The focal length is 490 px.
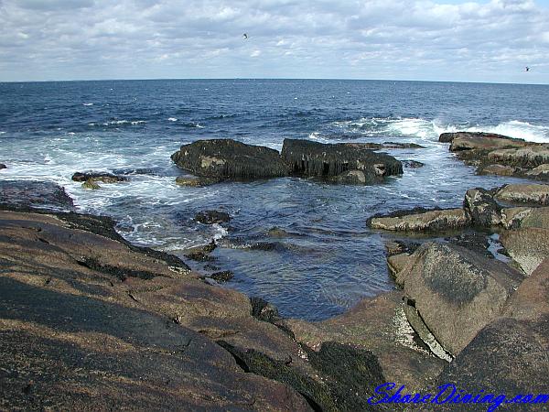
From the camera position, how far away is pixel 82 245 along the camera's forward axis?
9.41 metres

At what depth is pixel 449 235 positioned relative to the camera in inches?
639

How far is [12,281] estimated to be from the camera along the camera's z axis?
650cm

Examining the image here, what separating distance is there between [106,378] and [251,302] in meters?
4.11

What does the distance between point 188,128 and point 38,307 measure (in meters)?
42.8

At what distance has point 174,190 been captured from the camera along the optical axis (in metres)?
22.2

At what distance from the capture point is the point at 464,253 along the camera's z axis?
28.9 ft

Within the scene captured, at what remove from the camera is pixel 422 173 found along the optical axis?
27.4m

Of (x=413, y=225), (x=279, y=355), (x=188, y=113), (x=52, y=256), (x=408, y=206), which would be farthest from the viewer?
(x=188, y=113)

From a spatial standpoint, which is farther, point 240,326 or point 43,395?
point 240,326

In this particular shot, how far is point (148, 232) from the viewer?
15781 mm

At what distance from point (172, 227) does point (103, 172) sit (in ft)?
34.6

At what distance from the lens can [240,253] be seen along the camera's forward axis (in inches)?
556

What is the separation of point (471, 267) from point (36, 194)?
54.3 ft

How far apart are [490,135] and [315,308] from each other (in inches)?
1265

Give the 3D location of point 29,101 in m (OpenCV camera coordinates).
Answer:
(-38.76, -16.59, 77.50)

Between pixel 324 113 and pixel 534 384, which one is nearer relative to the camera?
pixel 534 384

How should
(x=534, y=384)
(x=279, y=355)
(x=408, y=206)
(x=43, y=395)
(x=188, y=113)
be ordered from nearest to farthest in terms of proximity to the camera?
1. (x=43, y=395)
2. (x=534, y=384)
3. (x=279, y=355)
4. (x=408, y=206)
5. (x=188, y=113)

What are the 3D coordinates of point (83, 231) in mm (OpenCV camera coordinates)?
(-4194, 553, 10758)

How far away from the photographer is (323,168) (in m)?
26.5

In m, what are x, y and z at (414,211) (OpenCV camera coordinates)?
(5.09, 0.18, 17.75)

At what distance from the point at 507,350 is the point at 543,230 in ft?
24.6

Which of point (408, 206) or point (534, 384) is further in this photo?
point (408, 206)
